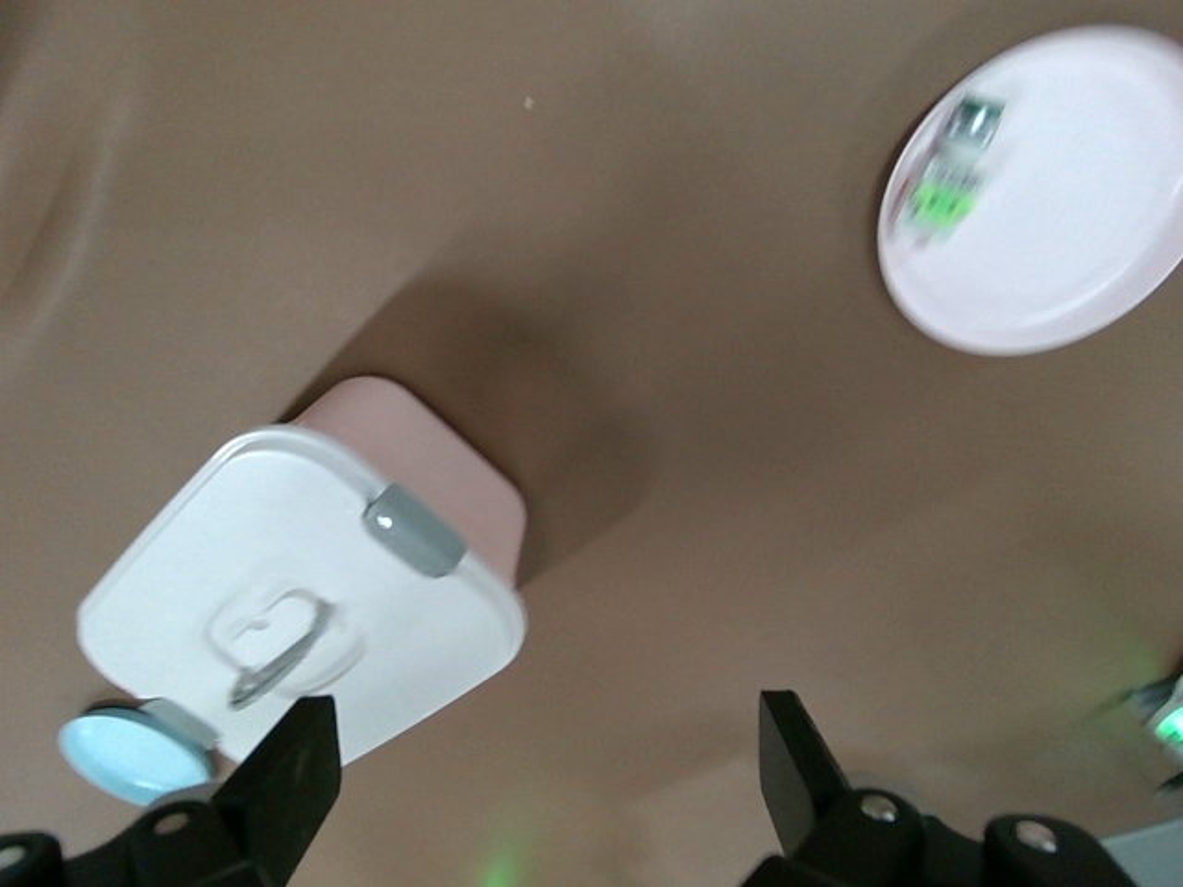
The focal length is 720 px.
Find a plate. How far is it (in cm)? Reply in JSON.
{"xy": [1069, 235], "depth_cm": 44.6}
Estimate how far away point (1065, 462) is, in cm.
53.1
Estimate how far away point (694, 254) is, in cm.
48.8
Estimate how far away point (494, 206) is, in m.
0.49
